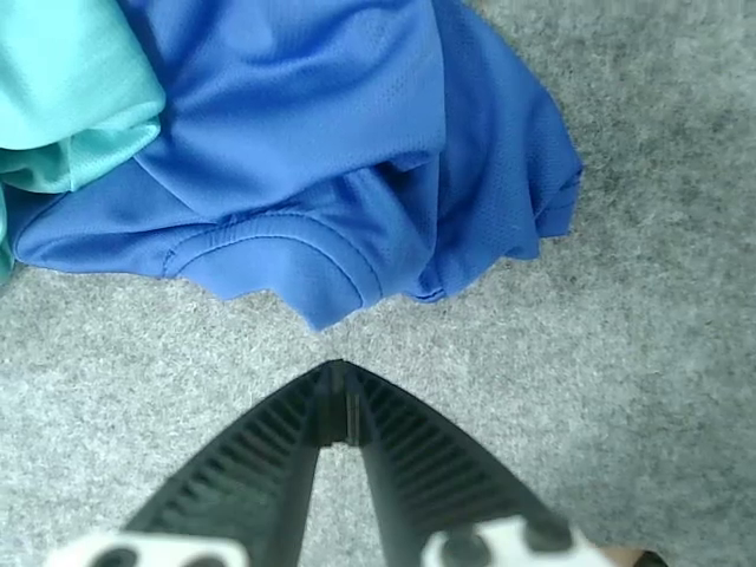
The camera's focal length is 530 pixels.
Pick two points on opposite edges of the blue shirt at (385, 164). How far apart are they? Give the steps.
Real size ≈ 15.3 cm
Edge pixels: (124, 164), (581, 164)
Size in the image = 581 − 124 = 457 px
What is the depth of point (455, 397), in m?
0.201
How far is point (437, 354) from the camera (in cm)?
19.9
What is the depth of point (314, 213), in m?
0.156
